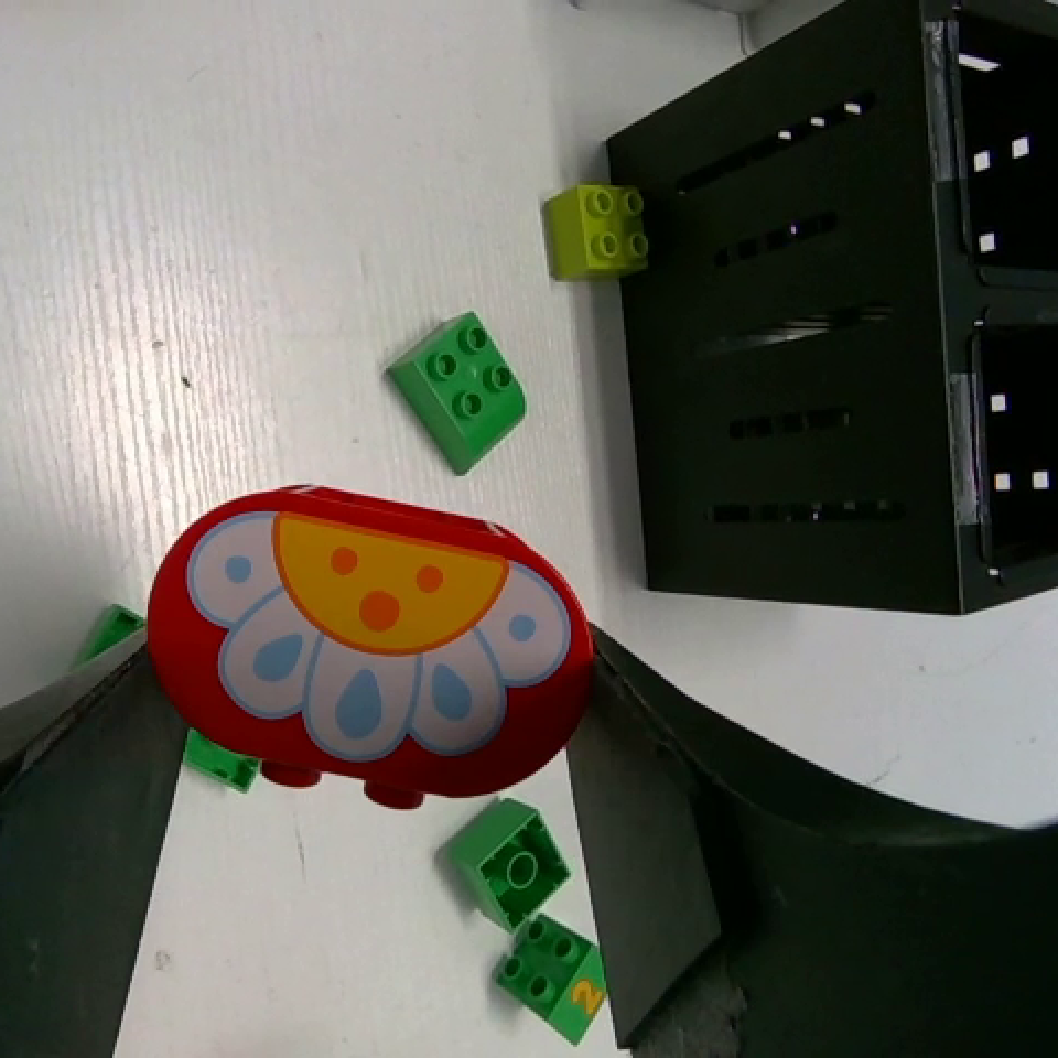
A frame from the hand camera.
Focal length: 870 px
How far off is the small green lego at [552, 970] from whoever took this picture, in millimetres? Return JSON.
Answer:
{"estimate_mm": 312}
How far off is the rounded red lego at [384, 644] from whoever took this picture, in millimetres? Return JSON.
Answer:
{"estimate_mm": 121}
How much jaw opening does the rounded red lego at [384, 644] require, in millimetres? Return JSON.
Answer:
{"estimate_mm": 39}
